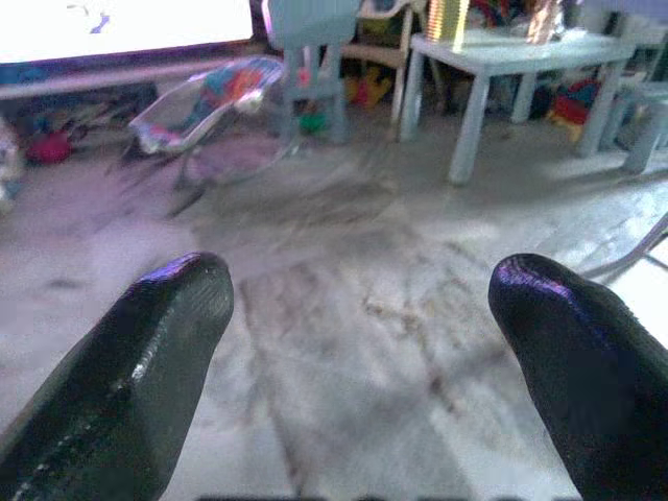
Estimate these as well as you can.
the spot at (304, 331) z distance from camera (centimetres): 108.1
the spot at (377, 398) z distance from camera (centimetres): 93.6
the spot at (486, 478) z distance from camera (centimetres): 80.8
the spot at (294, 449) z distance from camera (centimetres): 85.3
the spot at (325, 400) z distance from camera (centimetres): 93.2
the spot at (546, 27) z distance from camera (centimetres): 160.4
